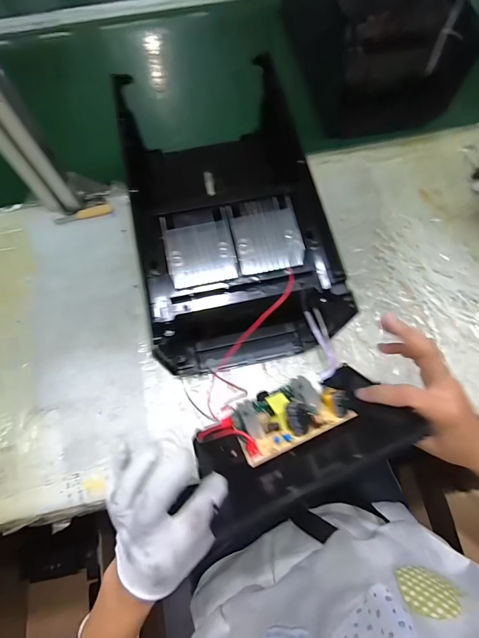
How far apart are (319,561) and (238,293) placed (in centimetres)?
29.8

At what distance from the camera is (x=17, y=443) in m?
0.396

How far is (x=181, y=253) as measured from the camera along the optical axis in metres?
0.350

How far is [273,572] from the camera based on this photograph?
411 millimetres

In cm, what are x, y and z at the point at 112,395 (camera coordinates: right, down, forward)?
(-15.5, 9.4, 41.6)

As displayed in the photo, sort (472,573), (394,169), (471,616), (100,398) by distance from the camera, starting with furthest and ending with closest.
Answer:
1. (394,169)
2. (100,398)
3. (472,573)
4. (471,616)

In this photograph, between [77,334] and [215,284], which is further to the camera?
[77,334]

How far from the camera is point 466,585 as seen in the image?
284 mm

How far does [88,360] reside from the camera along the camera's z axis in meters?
0.426

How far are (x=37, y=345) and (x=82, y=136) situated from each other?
1.035 feet

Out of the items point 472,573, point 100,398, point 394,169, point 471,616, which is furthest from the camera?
point 394,169

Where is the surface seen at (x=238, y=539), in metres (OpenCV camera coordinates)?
(-0.002, 0.313, 0.482)

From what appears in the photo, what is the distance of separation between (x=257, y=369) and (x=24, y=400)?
0.285 metres

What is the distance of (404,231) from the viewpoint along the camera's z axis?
48.1 cm

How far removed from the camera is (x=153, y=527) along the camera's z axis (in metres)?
0.233

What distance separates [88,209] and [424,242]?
1.573 feet

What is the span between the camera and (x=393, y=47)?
486 millimetres

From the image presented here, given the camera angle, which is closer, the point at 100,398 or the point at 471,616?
the point at 471,616

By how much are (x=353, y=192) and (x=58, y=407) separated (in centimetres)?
49.5

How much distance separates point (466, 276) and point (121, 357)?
1.524 feet

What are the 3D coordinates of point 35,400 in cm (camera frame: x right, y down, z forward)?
(-24.8, 9.9, 41.3)

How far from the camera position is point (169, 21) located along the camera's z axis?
68.5 cm

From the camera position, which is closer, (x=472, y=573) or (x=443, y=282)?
(x=472, y=573)
